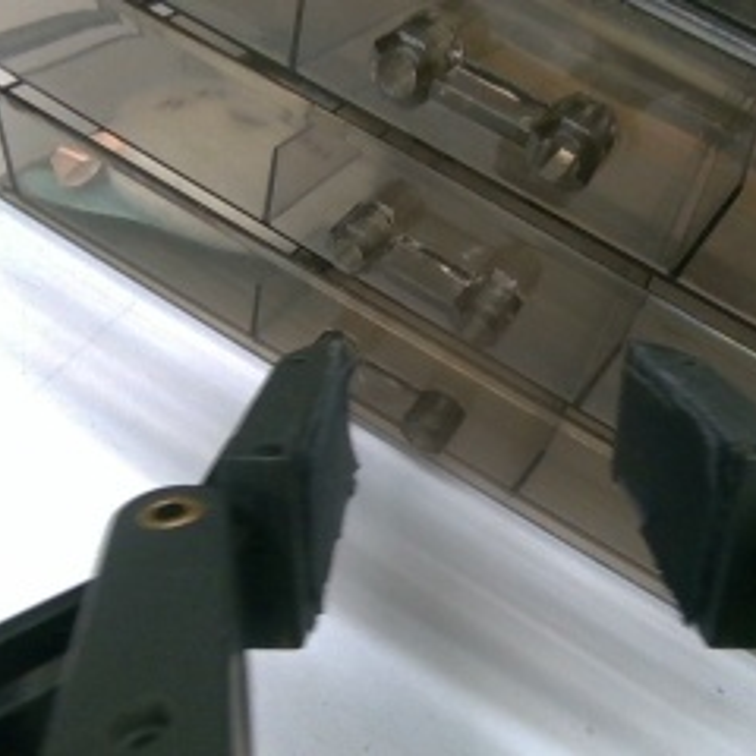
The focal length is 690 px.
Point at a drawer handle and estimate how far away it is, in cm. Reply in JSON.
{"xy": [562, 133], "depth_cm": 9.9}
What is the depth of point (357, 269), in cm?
12.0
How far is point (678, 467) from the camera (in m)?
0.082
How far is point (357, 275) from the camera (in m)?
0.133
